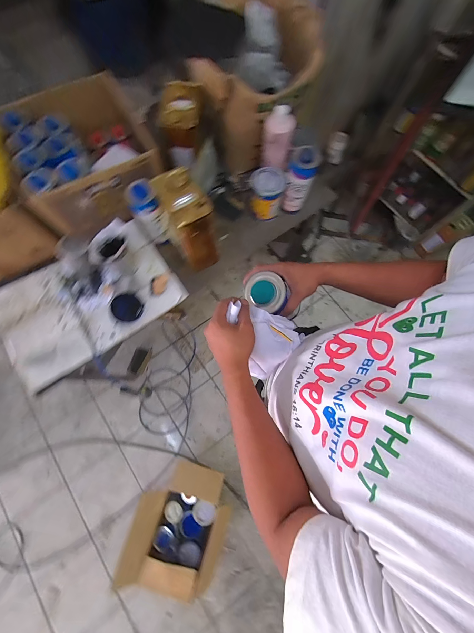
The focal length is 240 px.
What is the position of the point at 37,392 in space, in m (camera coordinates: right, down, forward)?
(-0.562, 0.214, 0.674)

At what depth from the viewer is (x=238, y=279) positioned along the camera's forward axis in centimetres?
153.4

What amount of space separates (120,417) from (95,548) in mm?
576

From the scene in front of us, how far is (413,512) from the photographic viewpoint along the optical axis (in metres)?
0.162

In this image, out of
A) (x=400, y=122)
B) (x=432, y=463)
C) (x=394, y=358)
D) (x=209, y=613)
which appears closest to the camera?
(x=432, y=463)

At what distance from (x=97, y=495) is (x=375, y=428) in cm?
151.2

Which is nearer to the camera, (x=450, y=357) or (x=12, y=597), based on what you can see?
(x=450, y=357)

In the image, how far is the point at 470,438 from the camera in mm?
162

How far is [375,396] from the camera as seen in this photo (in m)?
0.236

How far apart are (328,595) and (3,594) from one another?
1.751 m

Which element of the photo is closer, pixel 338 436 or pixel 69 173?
pixel 338 436

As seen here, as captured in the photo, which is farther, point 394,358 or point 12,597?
point 12,597

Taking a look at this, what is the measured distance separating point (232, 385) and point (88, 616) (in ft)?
5.077

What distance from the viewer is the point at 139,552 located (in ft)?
2.950

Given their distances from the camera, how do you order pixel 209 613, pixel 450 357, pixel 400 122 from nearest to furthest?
pixel 450 357, pixel 209 613, pixel 400 122

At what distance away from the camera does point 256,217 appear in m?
0.860

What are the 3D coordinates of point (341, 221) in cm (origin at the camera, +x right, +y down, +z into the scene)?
(75.4, -68.0, 172.2)

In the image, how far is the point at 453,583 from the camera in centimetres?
13.0

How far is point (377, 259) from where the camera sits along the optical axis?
1655mm

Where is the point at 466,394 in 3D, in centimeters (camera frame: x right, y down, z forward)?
(16.9, 5.7, 17.5)

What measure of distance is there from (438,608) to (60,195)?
93.3 cm

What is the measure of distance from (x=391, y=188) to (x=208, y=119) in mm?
1374

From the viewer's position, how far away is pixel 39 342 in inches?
28.38
